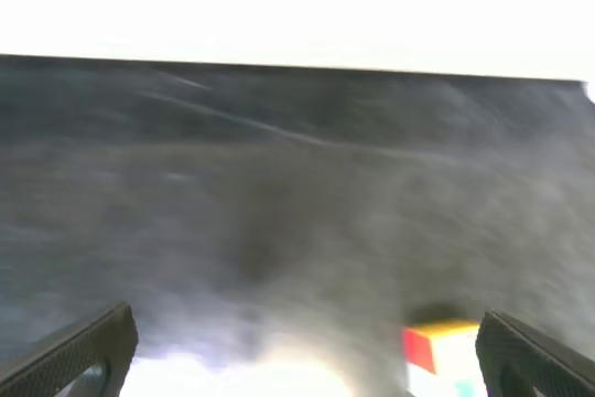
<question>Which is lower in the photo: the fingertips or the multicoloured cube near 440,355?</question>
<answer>the multicoloured cube near 440,355</answer>
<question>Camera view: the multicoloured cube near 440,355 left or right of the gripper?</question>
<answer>right</answer>
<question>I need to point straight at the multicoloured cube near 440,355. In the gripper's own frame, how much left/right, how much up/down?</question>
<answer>right 89 mm; down 134 mm</answer>
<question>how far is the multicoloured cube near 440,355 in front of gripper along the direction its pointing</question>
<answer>approximately 94 mm</answer>
